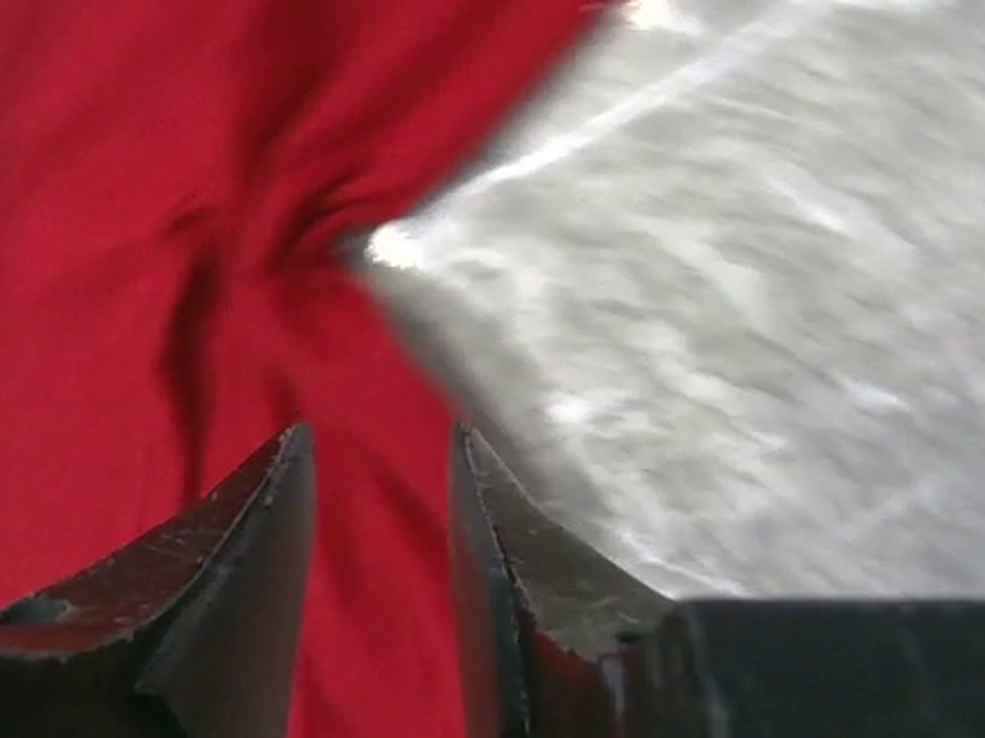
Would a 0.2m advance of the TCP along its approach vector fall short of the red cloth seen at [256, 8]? No.
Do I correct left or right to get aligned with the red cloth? left
